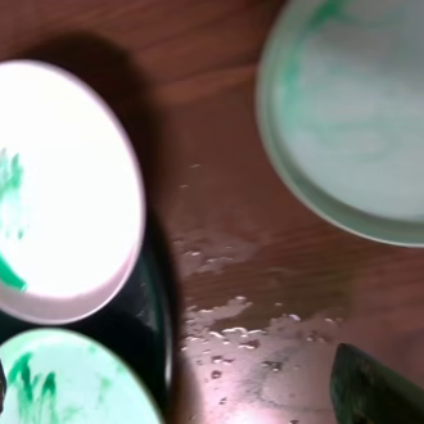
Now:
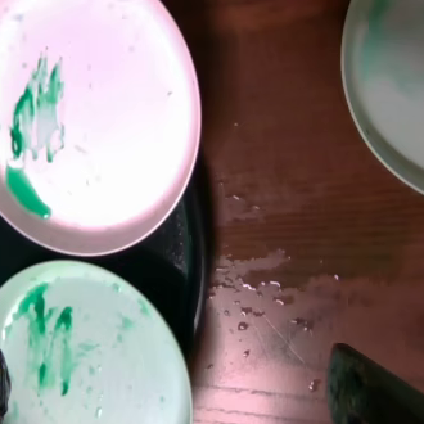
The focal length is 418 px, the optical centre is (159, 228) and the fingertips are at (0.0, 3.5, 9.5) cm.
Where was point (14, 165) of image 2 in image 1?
out of view
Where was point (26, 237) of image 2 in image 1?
[6, 310]
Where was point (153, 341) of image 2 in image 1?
[131, 398]
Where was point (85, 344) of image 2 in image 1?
[70, 408]
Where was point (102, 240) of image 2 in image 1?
[74, 306]
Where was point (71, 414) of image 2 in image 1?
out of view
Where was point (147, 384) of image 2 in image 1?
out of view
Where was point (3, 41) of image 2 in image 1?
out of view
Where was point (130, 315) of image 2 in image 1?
[107, 375]
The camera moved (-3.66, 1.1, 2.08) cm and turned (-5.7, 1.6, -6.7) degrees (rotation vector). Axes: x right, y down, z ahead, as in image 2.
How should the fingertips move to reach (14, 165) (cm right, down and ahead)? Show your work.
Same point in image 1: out of view, so can't triangulate
Depth by eye: about 31.1 cm
Right of the camera = (x - centre x) * depth / focal length = (14 - 159) * 31.1 / 418 = -10.8 cm
Down from the camera = (y - centre y) * depth / focal length = (165 - 228) * 31.1 / 418 = -4.7 cm
From the fingertips = (right, down, depth) - fingertips = (-10.8, -4.7, 31.1) - (0.0, 3.5, 9.5) = (-10.8, -8.2, 21.6) cm
If I closed now, would that point be between the fingertips? no
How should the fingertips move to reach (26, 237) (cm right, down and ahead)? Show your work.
Same point in image 1: (6, 310)
Lens distortion: small
Corrected for the turn = (6, 310) rotated by (5.7, -1.6, 6.7) degrees = (-12, 249)
Shift in x = -12 - 26 = -38 px
Pixels from centre = -12 - 159 = -171 px
Depth = (focal length * move right - pixels from centre * move ahead) / shift = (418 * (-3.66) - (-171) * 2.08) / (-38) = (-1529.88 - (-355.68)) / (-38) = -1174.2 / (-38) = 30.9 cm
Right of the camera = (x - centre x) * depth / focal length = (26 - 159) * 30.9 / 418 = -9.8 cm
Down from the camera = (y - centre y) * depth / focal length = (237 - 228) * 30.9 / 418 = 0.7 cm
From the fingertips = (right, down, depth) - fingertips = (-9.8, 0.7, 30.9) - (0.0, 3.5, 9.5) = (-9.8, -2.8, 21.4) cm
If I closed now, would that point be between the fingertips? no
